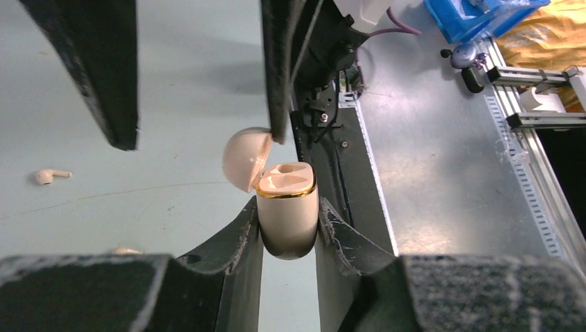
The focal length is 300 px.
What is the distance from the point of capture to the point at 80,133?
36.9cm

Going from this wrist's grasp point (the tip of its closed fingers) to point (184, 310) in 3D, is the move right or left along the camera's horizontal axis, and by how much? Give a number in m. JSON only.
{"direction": "left", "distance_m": 0.016}

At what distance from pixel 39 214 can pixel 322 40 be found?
399 mm

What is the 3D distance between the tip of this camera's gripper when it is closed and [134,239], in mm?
283

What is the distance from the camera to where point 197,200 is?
0.388 metres

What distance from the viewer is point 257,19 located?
525 mm

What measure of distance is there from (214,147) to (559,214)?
2.289 ft

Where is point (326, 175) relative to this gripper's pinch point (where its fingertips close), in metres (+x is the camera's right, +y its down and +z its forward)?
(0.050, -0.005, 0.310)

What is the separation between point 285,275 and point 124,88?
0.332 meters

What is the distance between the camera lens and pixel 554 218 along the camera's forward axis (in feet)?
1.964

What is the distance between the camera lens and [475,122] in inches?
24.34

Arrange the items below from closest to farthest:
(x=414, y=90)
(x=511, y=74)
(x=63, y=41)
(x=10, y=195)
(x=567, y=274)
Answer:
(x=567, y=274) < (x=63, y=41) < (x=10, y=195) < (x=414, y=90) < (x=511, y=74)

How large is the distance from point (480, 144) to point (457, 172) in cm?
10.3

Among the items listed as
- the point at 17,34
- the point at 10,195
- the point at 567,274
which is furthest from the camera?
the point at 17,34

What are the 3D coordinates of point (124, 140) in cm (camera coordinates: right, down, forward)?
(-6.7, -1.0, 11.6)

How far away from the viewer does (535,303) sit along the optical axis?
0.030 m

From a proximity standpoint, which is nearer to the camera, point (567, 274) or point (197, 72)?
point (567, 274)

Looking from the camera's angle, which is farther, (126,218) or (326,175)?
(326,175)

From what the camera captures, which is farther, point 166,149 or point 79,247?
point 166,149

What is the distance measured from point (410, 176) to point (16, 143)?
55.1 cm

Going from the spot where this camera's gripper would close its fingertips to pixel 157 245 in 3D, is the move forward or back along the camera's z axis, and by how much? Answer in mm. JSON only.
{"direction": "forward", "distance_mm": 206}

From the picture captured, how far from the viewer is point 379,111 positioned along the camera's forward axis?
54.1cm

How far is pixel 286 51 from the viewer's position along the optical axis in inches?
3.85

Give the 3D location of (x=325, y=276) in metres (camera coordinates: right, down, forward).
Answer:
(0.010, 0.035, 0.095)

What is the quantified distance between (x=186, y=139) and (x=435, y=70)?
52.9cm

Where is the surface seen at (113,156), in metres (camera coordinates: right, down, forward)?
(-0.229, -0.012, 0.373)

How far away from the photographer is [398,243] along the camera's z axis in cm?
45.9
